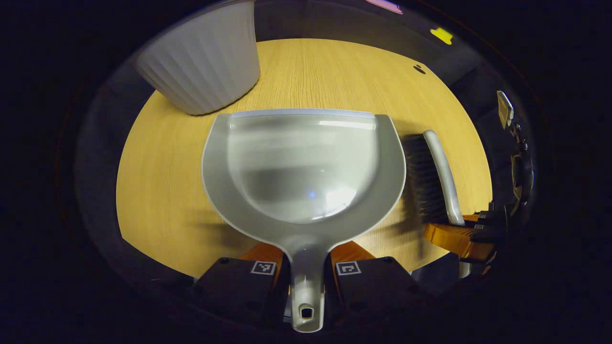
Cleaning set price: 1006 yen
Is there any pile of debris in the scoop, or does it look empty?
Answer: It looks empty.
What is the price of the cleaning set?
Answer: The cleaning set costs 1006 yen.
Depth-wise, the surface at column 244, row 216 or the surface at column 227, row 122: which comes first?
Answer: the surface at column 244, row 216
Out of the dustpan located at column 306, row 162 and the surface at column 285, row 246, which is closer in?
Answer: the surface at column 285, row 246
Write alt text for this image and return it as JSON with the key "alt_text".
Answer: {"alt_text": "Fisheye view of a grey dustpan in a gripper over a wooden table, with a brush and a ribbed container nearby"}
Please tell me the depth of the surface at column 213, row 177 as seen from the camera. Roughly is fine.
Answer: 13 centimeters
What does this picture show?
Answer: A wide-angle view of a light wooden table with a grey dustpan held by a gripper, a dark-bristled brush to its right and a ribbed pale container at the upper left.
